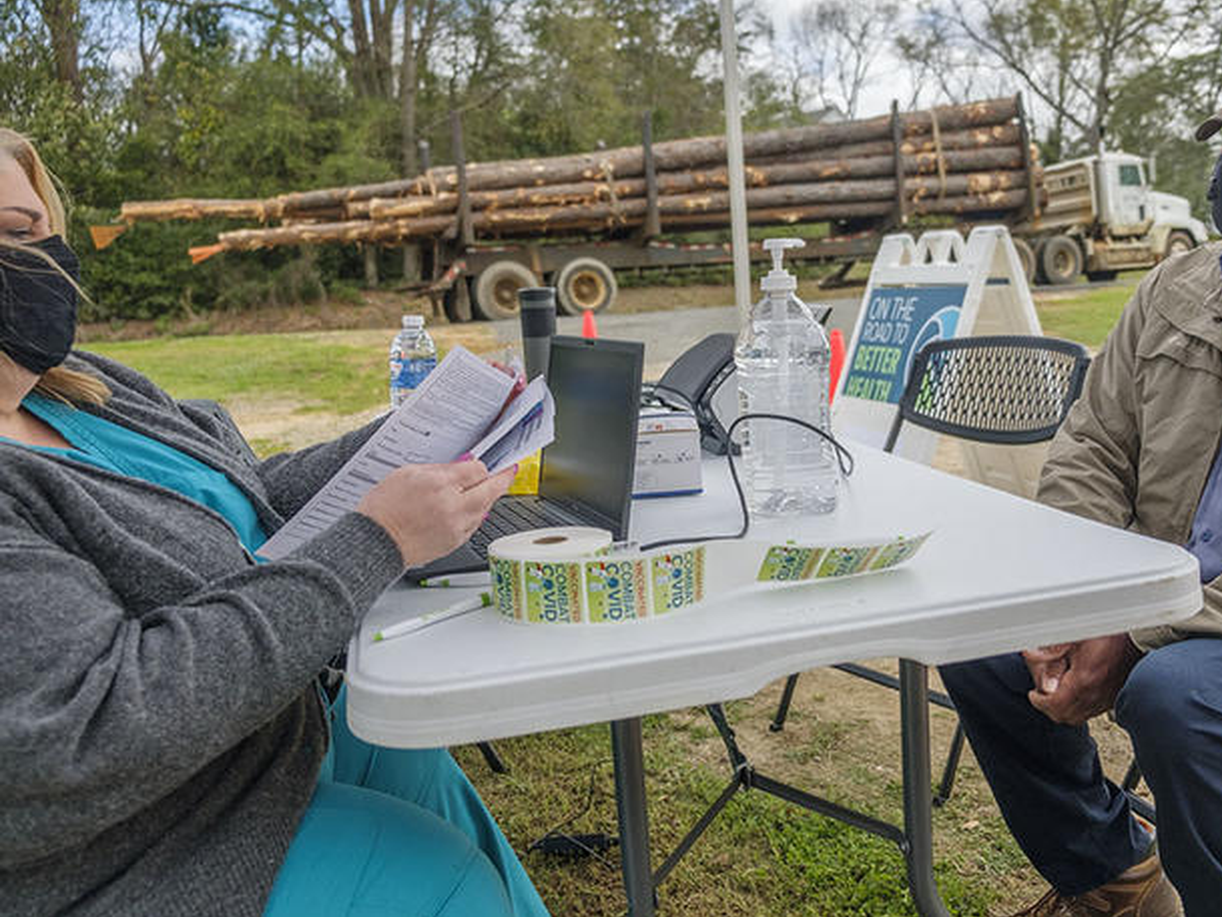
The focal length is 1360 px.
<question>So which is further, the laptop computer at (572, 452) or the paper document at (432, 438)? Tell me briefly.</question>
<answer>the laptop computer</answer>
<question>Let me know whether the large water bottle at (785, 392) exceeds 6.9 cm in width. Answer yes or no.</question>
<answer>yes</answer>
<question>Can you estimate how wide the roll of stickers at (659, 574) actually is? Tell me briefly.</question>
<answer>Around 4.7 cm across.</answer>
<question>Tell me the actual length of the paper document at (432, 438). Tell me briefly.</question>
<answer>Approximately 26.6 cm.</answer>
